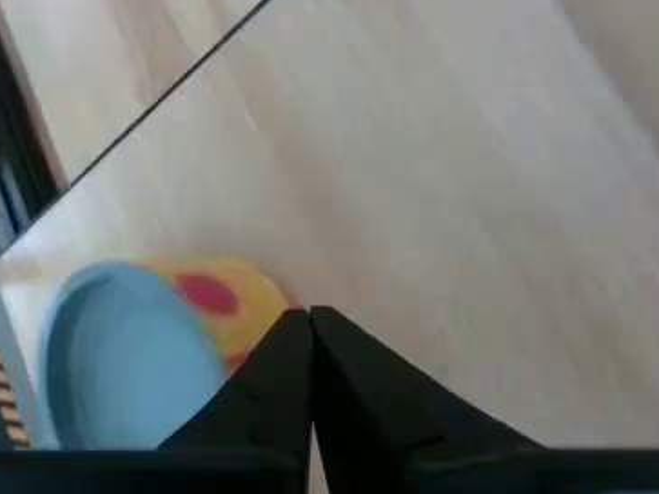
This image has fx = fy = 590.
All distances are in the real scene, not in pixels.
**Question:** How much distance lies between point column 360, row 137 and point column 316, row 68, point to point?
**Answer:** Around 1.9 cm, point to point.

**Question:** Which has more distance from the camera: point column 316, row 68 or point column 6, row 484?
**Answer:** I'd go with point column 316, row 68.

**Question:** Pick the nearer of point column 187, row 137 and point column 360, row 137.
**Answer:** The closer one is point column 360, row 137.

**Question:** How far off is point column 520, row 347 from whoever took this picture?
**Answer:** Looks like 11.7 cm.

**Question:** Estimate the real-world distance between point column 187, row 137 and point column 520, row 347.
**Answer:** They're about 9.4 cm apart.

**Question:** camera to point column 278, row 104 distance pls
**Answer:** Estimated at 13.7 cm.

**Question:** I need to know: is point column 449, row 200 over 20 cm from the camera?
**Answer:** No.

